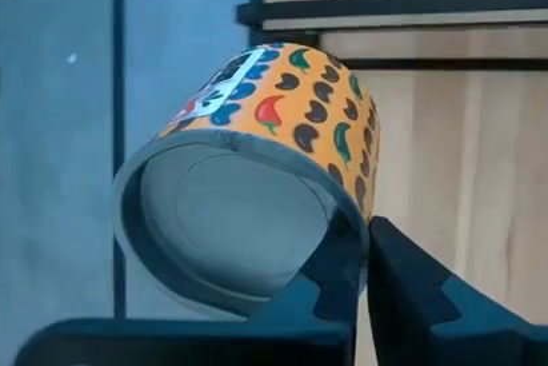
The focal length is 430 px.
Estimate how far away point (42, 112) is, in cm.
195.1
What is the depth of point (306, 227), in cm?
11.6
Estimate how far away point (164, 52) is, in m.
1.640
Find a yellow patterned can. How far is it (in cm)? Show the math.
Pixel: (231, 179)
Edges: (165, 288), (364, 88)
Apparent span = √((364 - 165)² + (288 - 88)²) = 282 px
Physical span ≈ 8.1 cm
Distance from the camera = focal length · physical span / apparent span = 430 · 8.1 / 282 = 12.4 cm
